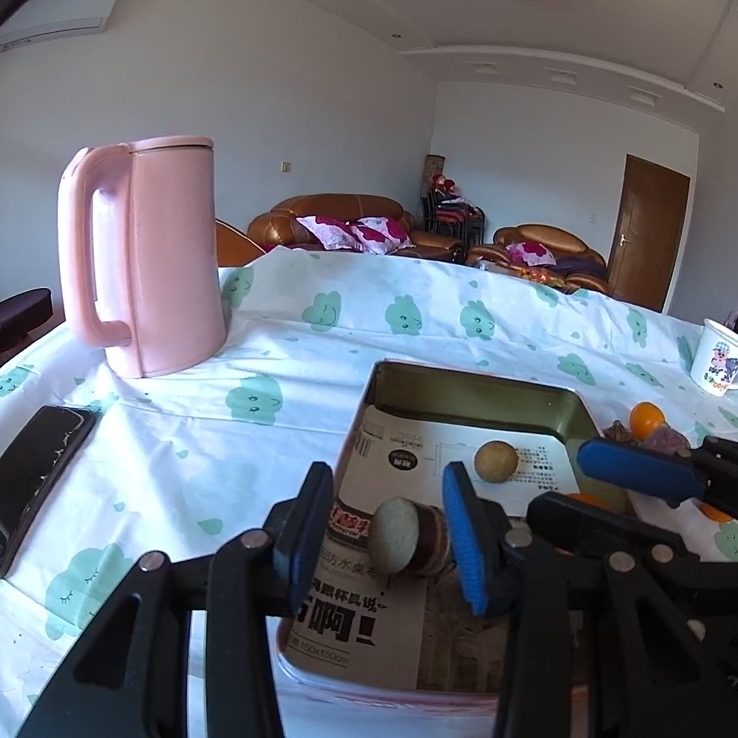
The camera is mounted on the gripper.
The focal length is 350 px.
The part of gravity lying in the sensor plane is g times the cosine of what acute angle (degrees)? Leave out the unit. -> 29
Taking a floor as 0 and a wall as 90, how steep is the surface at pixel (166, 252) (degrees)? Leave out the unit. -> 86
